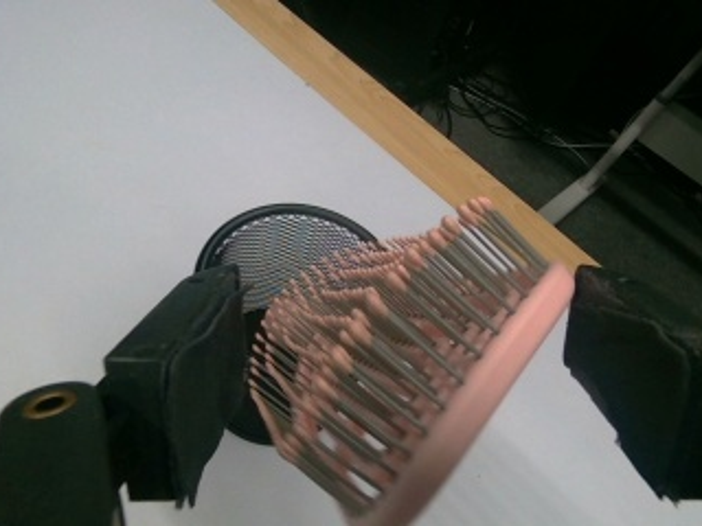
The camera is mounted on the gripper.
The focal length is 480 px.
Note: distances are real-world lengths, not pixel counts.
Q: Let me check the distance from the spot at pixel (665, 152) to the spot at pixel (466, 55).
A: 75.1 cm
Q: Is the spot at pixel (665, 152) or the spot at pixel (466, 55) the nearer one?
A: the spot at pixel (665, 152)
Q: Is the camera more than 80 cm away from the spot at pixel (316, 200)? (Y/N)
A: N
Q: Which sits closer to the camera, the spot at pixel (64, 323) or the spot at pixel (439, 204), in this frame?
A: the spot at pixel (64, 323)
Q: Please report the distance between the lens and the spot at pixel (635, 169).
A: 183.5 cm
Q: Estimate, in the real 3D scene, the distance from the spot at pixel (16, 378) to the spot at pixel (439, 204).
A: 30.9 cm
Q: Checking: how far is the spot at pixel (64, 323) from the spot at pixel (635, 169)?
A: 206.3 cm
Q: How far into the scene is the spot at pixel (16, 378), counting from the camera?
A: 24.3 cm
